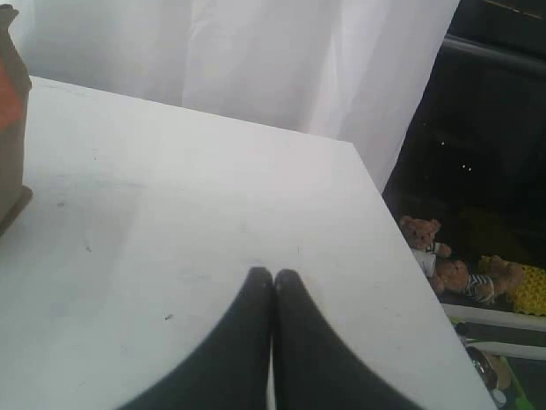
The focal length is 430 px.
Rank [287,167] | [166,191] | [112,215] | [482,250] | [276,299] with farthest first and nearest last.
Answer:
[482,250], [287,167], [166,191], [112,215], [276,299]

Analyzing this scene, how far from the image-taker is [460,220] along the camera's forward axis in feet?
6.771

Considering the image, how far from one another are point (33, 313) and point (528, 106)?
77.33 inches

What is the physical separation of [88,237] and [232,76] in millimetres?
453

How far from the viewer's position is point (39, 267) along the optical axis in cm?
35.6

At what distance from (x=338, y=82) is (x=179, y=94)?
0.288 m

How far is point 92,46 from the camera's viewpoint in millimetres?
715

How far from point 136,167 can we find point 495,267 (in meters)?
1.576

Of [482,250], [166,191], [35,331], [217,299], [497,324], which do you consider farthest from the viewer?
[482,250]

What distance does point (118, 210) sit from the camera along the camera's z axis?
1.450ft

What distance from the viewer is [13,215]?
39.6 cm

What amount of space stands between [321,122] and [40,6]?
1.662ft

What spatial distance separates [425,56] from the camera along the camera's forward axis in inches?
30.17

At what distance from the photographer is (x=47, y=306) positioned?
0.327 meters

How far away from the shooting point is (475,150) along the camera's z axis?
74.52 inches

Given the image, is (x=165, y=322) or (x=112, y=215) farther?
(x=112, y=215)

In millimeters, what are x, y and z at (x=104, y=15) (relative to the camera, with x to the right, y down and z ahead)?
(-271, -305, 691)

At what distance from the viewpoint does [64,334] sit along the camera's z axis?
0.311 metres

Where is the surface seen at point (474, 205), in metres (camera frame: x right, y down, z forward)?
(0.950, 0.001, 2.060)

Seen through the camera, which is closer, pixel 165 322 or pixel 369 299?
pixel 165 322

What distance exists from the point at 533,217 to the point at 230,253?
2.143 metres

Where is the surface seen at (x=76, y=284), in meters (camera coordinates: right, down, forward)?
(-0.156, 0.063, 0.351)

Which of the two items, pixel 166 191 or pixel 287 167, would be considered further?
pixel 287 167
